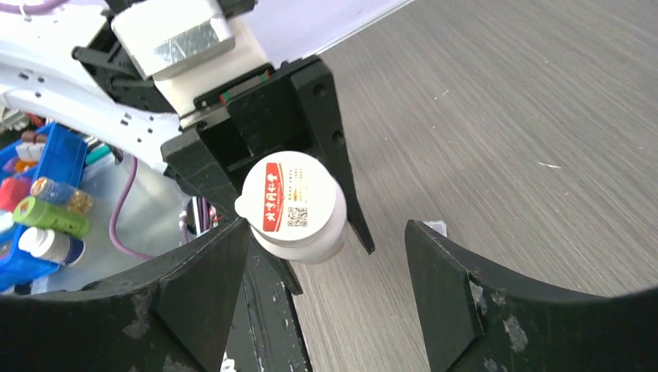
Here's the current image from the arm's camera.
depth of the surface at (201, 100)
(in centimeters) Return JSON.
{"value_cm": 18.3}
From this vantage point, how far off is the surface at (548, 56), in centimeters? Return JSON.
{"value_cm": 49.0}
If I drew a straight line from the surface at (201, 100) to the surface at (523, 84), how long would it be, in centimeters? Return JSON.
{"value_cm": 47.3}
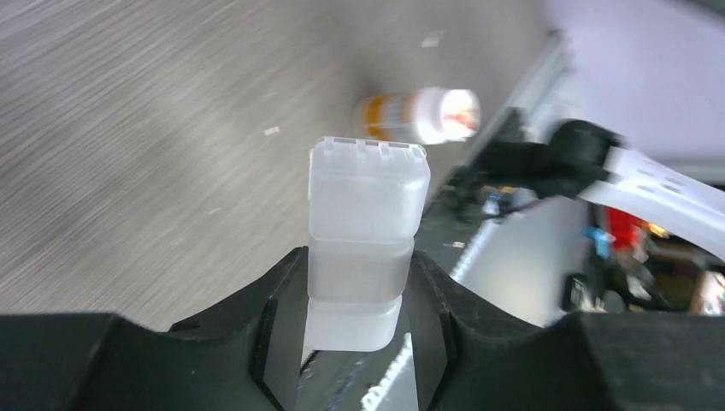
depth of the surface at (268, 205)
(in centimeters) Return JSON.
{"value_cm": 31.6}
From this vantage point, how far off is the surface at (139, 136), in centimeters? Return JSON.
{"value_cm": 24.8}
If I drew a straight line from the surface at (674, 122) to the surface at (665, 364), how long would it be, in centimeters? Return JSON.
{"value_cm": 80.3}
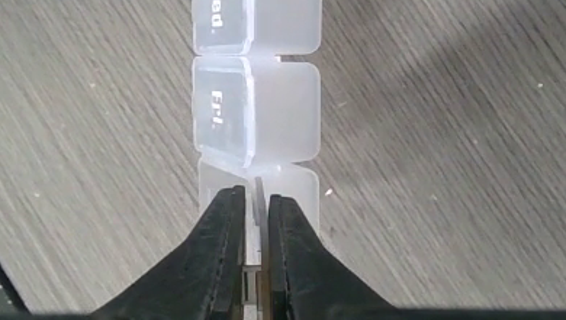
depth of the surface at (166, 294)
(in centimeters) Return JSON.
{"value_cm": 8.4}
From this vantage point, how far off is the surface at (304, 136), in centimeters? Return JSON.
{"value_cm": 16.8}
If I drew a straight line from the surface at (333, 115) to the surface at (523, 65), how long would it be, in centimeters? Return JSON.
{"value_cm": 6.3}
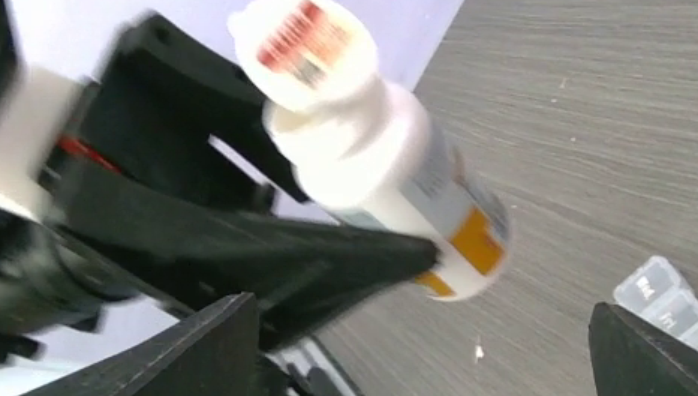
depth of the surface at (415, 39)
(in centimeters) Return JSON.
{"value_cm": 85.3}
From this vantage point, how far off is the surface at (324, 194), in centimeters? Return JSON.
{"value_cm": 21.7}
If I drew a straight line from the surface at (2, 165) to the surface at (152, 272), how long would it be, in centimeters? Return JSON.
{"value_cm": 5.6}
